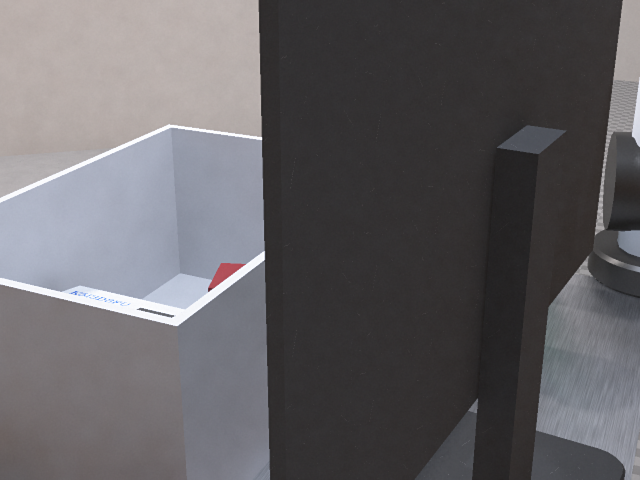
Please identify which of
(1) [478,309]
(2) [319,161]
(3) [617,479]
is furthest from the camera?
(3) [617,479]

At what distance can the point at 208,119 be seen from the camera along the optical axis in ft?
12.599

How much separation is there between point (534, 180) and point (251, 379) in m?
0.261

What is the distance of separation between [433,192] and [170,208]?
22.78 inches

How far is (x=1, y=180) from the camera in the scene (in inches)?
134.37

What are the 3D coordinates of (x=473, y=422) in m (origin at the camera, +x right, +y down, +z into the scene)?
(0.124, 0.148, 0.770)

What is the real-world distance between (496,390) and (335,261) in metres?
0.249

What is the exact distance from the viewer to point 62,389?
64.7 centimetres

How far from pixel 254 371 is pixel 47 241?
10.45 inches

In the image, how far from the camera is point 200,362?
615 millimetres

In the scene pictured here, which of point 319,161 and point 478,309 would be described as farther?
point 478,309

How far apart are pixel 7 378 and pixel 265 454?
0.656ft

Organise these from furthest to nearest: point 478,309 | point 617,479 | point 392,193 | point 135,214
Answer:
point 135,214 > point 617,479 > point 478,309 > point 392,193

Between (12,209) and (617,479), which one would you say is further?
(12,209)

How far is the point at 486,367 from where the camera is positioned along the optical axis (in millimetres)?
603

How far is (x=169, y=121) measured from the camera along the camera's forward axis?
380.1 centimetres

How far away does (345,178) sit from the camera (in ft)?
1.282

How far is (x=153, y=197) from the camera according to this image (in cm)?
98.4

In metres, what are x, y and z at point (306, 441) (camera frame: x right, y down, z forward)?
(-0.006, 0.086, 0.406)

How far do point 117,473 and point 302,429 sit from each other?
0.295 meters

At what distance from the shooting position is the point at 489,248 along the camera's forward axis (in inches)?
22.59

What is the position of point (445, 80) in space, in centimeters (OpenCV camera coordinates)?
(6.1, -7.8, 46.6)
